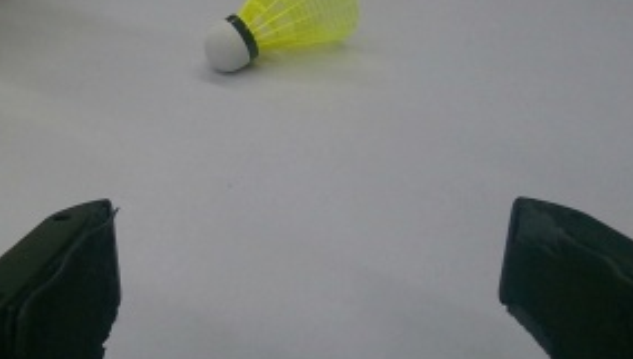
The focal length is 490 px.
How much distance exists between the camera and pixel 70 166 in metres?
0.202

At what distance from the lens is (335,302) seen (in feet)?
0.523

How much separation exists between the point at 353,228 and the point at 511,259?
0.090 metres

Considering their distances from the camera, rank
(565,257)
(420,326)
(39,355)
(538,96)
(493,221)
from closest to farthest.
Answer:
(39,355), (565,257), (420,326), (493,221), (538,96)

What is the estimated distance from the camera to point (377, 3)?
346 mm

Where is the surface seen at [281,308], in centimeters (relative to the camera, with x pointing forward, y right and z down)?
(15.6, -1.2, 4.2)

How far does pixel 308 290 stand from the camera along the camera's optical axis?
162 mm

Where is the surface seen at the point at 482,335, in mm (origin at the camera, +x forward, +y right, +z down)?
(154, 51, 48)

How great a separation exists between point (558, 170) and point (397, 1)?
7.35 inches

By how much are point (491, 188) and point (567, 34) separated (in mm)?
171

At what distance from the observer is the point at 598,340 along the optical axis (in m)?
0.078

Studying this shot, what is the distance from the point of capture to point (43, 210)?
0.182m

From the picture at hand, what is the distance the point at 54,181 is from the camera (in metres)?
0.194

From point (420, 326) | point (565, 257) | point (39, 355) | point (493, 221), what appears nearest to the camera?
point (39, 355)

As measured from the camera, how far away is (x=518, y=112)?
0.250 metres

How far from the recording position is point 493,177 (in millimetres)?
212

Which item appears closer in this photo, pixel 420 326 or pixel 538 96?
pixel 420 326

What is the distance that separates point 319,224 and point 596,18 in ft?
0.881

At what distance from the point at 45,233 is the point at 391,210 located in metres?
0.137

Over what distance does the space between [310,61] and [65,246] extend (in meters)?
0.224

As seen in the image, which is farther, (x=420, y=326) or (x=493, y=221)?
(x=493, y=221)

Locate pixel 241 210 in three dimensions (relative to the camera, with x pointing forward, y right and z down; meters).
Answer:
(0.188, -0.030, 0.012)

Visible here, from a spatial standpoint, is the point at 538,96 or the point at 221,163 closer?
the point at 221,163
